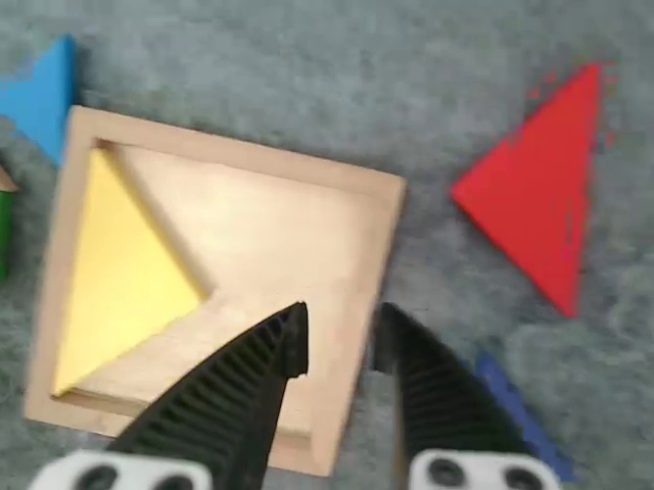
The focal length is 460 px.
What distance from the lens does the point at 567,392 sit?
18.6 centimetres

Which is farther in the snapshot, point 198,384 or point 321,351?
point 321,351

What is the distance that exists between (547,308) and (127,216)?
6.57 inches

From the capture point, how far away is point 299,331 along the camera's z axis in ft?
0.385

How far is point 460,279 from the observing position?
181 mm

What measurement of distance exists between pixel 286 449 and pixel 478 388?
4.60 inches

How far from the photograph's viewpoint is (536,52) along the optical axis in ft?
0.569

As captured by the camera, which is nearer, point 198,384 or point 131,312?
point 198,384

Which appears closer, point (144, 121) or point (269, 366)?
point (269, 366)

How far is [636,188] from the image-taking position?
6.92 inches

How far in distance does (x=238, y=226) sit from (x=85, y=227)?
5.8 centimetres

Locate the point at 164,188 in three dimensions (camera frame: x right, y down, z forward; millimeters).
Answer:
(-63, -21, 184)

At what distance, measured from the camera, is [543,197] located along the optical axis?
6.88 inches

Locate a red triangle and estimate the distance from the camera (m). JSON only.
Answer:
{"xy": [547, 204], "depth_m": 0.175}

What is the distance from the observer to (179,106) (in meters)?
0.181

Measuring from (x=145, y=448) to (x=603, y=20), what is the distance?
0.658 feet

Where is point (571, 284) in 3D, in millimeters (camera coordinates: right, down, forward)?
(96, 17, 179)

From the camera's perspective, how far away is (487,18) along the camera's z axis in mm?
173
